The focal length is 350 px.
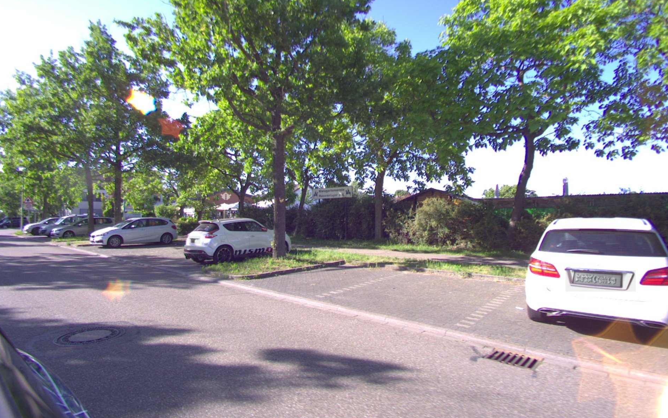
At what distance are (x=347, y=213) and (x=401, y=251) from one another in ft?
17.0

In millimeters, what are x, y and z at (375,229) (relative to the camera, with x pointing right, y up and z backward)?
(2142, -1044, -18079)

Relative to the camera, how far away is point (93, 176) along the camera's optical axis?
27.2 metres

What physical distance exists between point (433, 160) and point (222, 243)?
11.9 meters

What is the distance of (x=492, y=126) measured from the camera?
447 inches

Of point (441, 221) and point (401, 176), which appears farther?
point (401, 176)

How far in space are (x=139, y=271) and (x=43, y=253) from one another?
959 cm

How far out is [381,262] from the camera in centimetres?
1128

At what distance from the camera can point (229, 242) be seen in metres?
11.6

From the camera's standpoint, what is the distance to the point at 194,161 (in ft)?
67.8

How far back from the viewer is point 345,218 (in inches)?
771

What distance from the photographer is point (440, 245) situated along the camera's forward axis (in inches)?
622

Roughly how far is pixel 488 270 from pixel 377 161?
7.13 m

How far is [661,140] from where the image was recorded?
14757mm

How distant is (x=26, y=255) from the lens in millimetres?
15163

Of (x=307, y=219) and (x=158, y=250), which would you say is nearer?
(x=158, y=250)

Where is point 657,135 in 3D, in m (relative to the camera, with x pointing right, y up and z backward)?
(11.87, 2.63, -12.98)

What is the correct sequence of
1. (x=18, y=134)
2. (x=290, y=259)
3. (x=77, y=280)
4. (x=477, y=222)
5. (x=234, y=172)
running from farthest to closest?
(x=234, y=172), (x=18, y=134), (x=477, y=222), (x=290, y=259), (x=77, y=280)

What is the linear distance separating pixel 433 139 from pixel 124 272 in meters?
10.3

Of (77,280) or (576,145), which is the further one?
(576,145)

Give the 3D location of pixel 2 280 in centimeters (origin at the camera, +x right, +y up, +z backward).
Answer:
(-814, -171, -850)

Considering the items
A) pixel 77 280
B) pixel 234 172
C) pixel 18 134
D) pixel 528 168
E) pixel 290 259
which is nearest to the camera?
pixel 77 280

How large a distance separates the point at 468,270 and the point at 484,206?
7.52 m
